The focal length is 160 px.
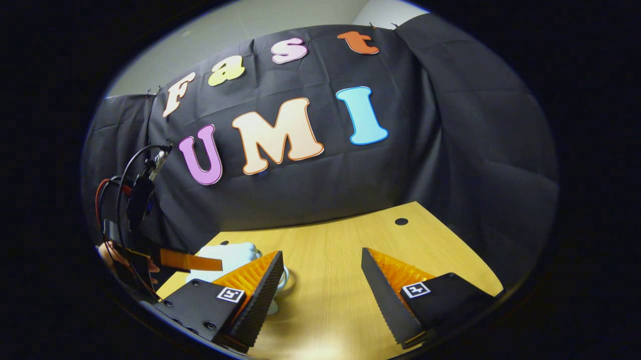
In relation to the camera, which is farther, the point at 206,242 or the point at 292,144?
the point at 206,242

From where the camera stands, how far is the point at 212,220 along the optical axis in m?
0.741

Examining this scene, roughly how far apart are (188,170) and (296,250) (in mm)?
744

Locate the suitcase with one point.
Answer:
(230,257)

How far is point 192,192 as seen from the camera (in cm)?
68.0

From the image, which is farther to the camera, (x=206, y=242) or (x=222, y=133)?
(x=206, y=242)

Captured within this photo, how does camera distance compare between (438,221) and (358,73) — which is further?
(358,73)

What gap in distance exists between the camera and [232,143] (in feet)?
2.063

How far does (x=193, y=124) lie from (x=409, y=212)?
118.9 cm

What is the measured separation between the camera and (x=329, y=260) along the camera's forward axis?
475 millimetres

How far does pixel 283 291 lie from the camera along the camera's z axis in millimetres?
365

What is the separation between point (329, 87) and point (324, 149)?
1.103ft

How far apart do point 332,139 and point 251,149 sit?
1.183 feet

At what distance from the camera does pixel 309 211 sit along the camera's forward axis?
0.714 meters

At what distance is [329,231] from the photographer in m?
0.647

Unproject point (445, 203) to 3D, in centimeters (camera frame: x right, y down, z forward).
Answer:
(69.7, 11.2, 67.7)

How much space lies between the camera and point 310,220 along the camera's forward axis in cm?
72.8

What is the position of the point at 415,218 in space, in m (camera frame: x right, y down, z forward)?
(0.400, 0.155, 0.564)
